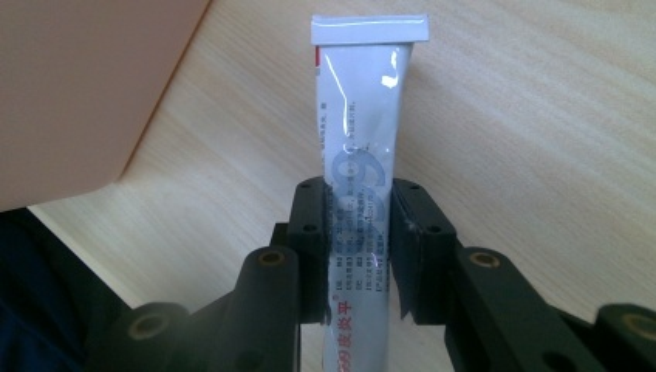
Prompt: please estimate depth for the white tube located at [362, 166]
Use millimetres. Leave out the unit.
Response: 92

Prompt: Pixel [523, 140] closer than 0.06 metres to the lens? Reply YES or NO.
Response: NO.

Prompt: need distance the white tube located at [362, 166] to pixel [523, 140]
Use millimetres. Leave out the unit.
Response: 70

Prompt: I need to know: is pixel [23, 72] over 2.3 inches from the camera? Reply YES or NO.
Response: YES.

